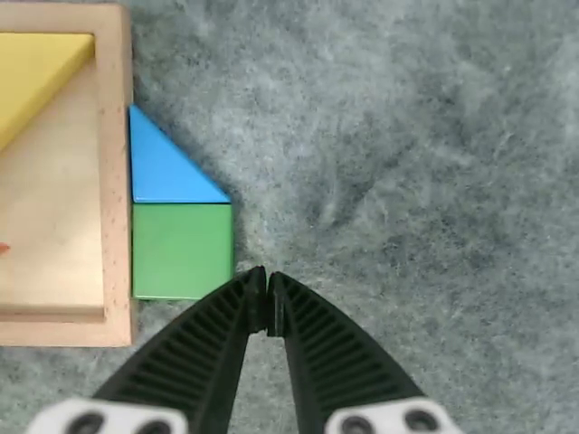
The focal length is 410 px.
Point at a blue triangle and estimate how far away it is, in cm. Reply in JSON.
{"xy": [166, 175], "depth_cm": 14.7}
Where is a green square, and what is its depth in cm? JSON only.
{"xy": [182, 240], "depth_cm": 14.8}
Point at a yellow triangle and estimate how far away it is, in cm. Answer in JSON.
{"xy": [39, 62], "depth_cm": 14.0}
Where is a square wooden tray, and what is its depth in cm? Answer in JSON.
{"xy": [67, 305], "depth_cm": 15.8}
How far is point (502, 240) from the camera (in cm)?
15.8
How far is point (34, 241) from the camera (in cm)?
15.5
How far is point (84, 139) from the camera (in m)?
0.151
